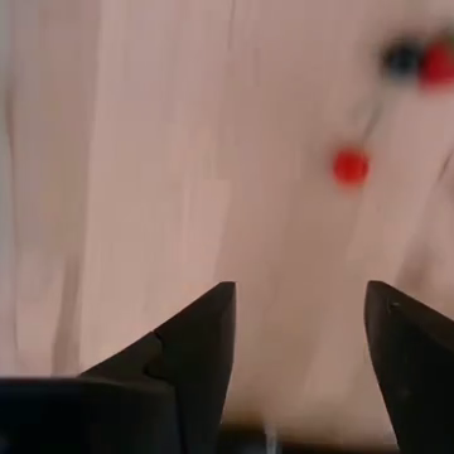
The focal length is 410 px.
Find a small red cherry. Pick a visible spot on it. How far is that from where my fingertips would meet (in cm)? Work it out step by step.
Where the fingertips would meet: at (303, 303), depth: about 11.0 cm
Small red cherry: at (351, 165), depth: about 27.7 cm
Ahead = object depth - fingertip depth = 27.7 - 11.0 = 16.7 cm
Right of the fingertips: about 4.8 cm
Down from the fingertips: about -6.4 cm
Distance = sqrt(ahead^2 + right^2 + down^2) = sqrt(16.7^2 + 4.8^2 + (-6.4)^2) = 18.5 cm
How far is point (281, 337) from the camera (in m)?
0.336
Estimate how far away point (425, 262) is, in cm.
31.8
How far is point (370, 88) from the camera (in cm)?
26.2
